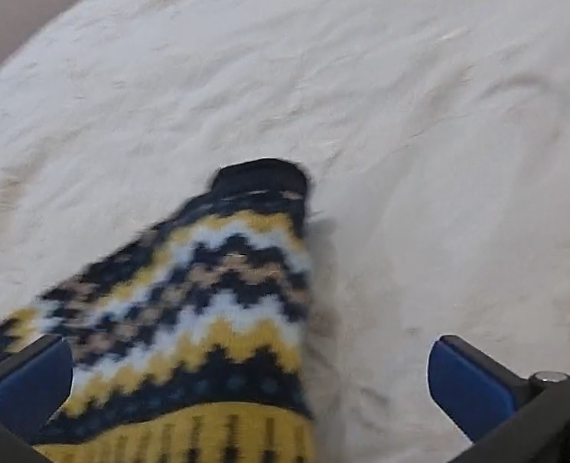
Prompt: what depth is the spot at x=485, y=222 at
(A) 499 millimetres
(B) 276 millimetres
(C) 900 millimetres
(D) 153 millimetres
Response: B

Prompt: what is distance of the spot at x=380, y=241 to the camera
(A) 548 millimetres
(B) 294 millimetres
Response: B

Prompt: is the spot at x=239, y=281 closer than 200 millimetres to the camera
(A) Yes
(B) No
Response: B

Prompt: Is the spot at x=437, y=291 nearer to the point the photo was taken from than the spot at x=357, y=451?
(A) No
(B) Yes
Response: A

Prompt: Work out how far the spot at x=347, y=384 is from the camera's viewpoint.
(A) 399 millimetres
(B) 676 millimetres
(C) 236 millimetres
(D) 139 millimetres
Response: C

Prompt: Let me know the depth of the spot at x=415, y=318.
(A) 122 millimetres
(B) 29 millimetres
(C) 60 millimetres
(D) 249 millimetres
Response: D

